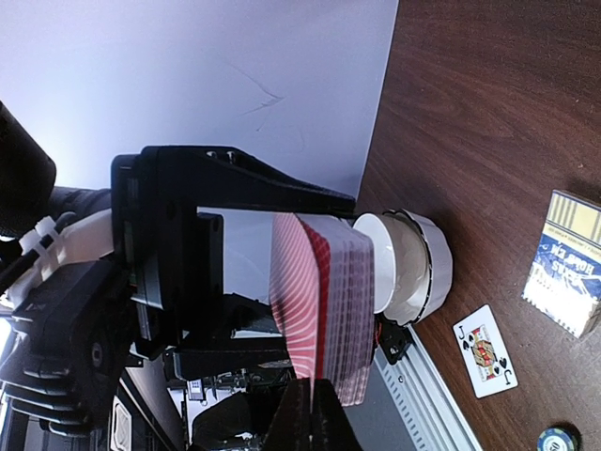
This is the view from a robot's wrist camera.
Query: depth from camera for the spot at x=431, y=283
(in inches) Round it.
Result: 12
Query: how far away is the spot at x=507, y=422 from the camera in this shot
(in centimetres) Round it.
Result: 23
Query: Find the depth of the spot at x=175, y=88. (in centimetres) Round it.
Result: 43
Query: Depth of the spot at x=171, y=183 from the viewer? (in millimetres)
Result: 116
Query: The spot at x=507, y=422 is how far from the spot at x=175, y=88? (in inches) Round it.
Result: 24
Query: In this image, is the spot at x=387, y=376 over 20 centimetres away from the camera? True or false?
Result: true
